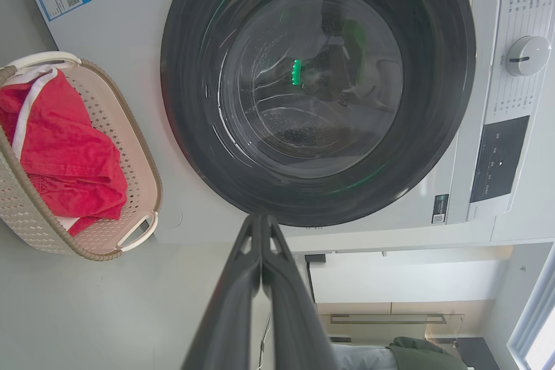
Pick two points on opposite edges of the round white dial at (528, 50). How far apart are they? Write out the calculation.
Real span ~ 4.9 cm
Edge pixels: (528, 36), (528, 75)
Span in pixels = 75 - 36 = 39 px
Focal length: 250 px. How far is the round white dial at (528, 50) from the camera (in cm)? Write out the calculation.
Distance = focal length * real span / span in pixels = 250 * 4.9 / 39 = 31.4 cm
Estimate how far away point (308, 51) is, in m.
0.42
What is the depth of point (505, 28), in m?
0.31
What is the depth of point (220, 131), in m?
0.44
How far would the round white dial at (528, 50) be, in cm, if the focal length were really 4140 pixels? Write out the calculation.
Distance = focal length * real span / span in pixels = 4140 * 4.9 / 39 = 520.2 cm
